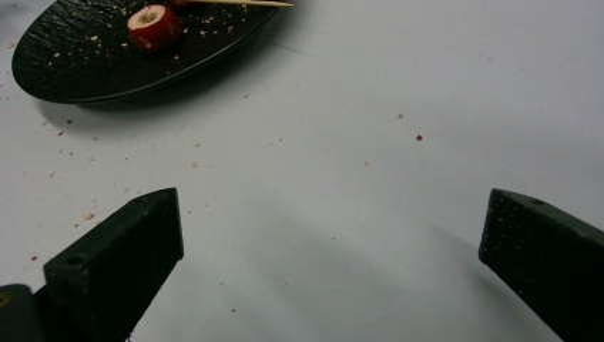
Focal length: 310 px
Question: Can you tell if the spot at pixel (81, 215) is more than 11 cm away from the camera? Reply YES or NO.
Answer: YES

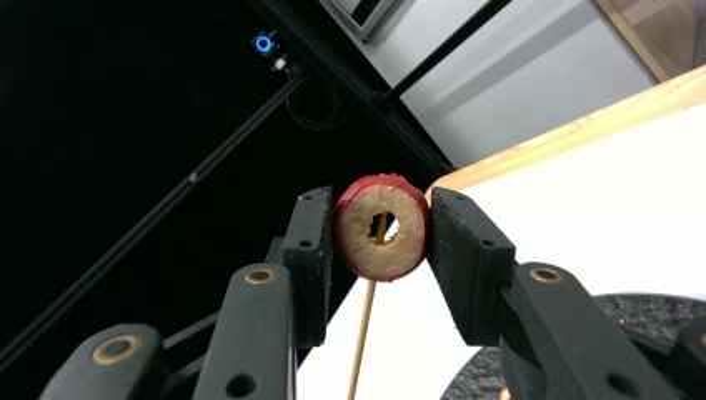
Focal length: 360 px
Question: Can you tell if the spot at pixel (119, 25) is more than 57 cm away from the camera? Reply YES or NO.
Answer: YES

